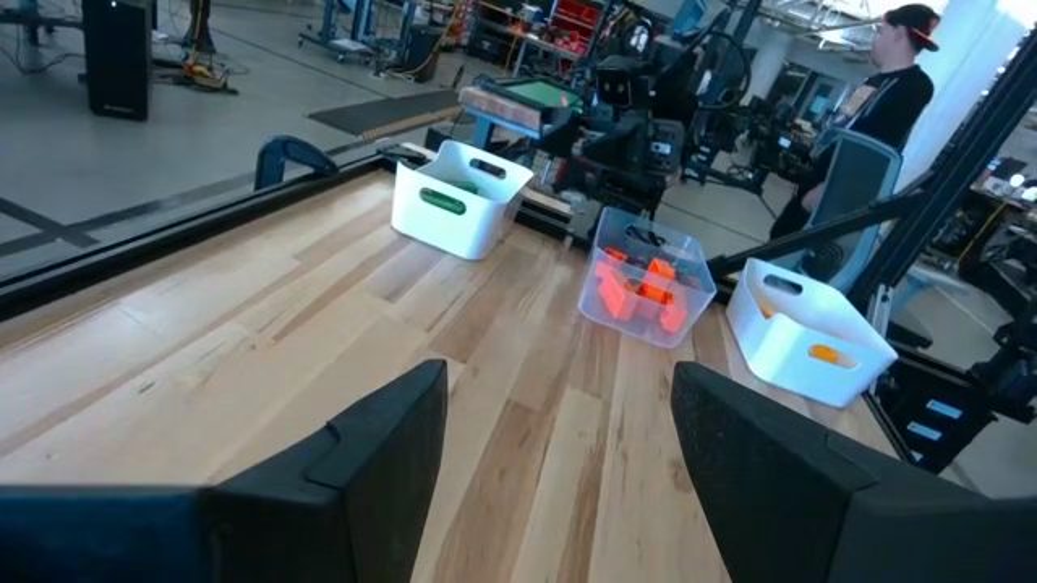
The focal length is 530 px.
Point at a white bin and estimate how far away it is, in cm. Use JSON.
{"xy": [815, 350], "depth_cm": 56.7}
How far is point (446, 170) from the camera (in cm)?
74.9
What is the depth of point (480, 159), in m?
0.760
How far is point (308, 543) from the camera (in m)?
0.046
